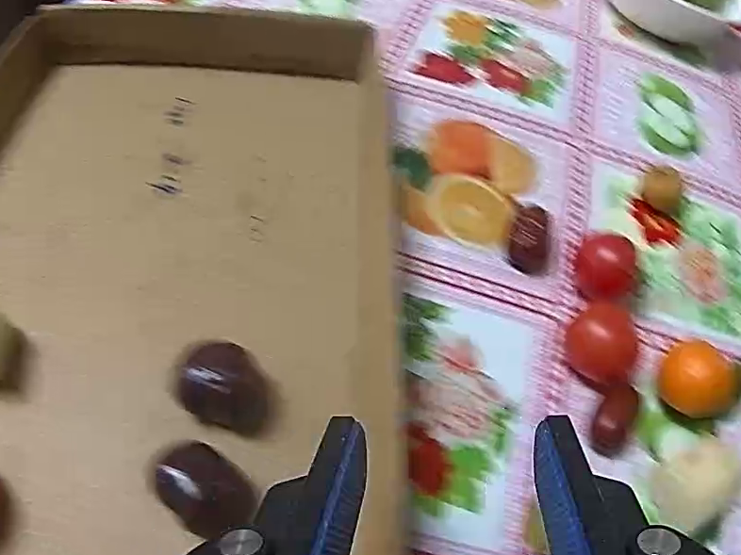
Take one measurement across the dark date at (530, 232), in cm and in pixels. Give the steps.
Physical size ≈ 3.2 cm
Opposite edges: (524, 275), (535, 205)
Apparent size = √((535 - 524)² + (275 - 205)²) = 71 px
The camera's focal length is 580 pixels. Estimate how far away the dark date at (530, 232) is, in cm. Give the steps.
Distance from the camera = focal length × physical size / apparent size = 580 × 3.2 / 71 = 26.1 cm
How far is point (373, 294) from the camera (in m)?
0.213
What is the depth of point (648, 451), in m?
0.223
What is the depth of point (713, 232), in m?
0.308
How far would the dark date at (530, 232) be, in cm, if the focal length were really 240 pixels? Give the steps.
Distance from the camera = focal length × physical size / apparent size = 240 × 3.2 / 71 = 10.8 cm
